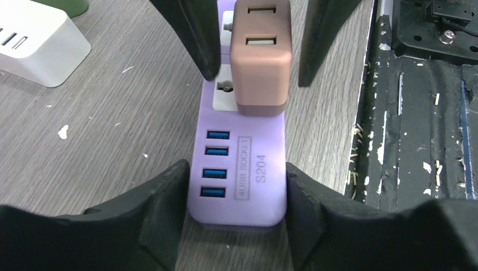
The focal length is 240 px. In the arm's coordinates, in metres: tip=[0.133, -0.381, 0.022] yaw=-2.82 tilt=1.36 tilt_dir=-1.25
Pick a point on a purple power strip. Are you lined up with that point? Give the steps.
Purple power strip: pixel (244, 202)
Where the gripper would land if lowered vertically: (234, 166)
Gap right in the picture ≈ 0.006 m
Gap up in the picture ≈ -0.027 m
Picture right, in the arm's axes = (cos(yaw), sin(yaw)) = (cos(-2.82), sin(-2.82)) = (-0.949, -0.316)
Picture up, in the arm's axes = (-sin(yaw), cos(yaw)) = (0.316, -0.949)
Move = gap right × picture right + gap up × picture up = 0.006 × (-0.949, -0.316) + (-0.027) × (0.316, -0.949) = (-0.014, 0.024) m
New position = tip + move = (0.133, -0.381) + (-0.014, 0.024) = (0.119, -0.357) m
Length of the move = √((-0.014)² + 0.024²) = 0.028 m
Lined up (within 0.02 m)? 0.028 ≥ 0.02, so no
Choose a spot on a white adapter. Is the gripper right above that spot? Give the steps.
White adapter: pixel (45, 47)
Where the gripper would land if lowered vertically: (234, 166)
Gap right in the picture ≈ -0.128 m
Gap up in the picture ≈ 0.077 m
Picture right, in the arm's axes = (cos(yaw), sin(yaw)) = (cos(-2.82), sin(-2.82)) = (-0.949, -0.316)
Picture up, in the arm's axes = (-sin(yaw), cos(yaw)) = (0.316, -0.949)
Move = gap right × picture right + gap up × picture up = -0.128 × (-0.949, -0.316) + 0.077 × (0.316, -0.949) = (0.146, -0.033) m
New position = tip + move = (0.133, -0.381) + (0.146, -0.033) = (0.279, -0.414) m
Length of the move = √(0.146² + (-0.033)²) = 0.150 m
Lined up (within 0.02 m)? 0.150 ≥ 0.02, so no
